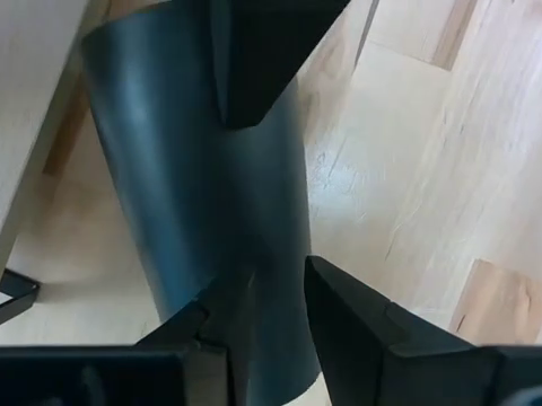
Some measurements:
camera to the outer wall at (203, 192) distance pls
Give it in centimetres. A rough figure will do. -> 10 centimetres
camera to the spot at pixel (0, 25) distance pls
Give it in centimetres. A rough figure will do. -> 12 centimetres
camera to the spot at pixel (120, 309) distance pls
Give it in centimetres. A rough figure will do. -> 18 centimetres
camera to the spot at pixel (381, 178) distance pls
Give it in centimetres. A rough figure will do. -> 18 centimetres
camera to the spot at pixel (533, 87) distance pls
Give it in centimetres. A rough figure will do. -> 18 centimetres
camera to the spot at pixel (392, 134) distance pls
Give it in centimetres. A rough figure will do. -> 18 centimetres
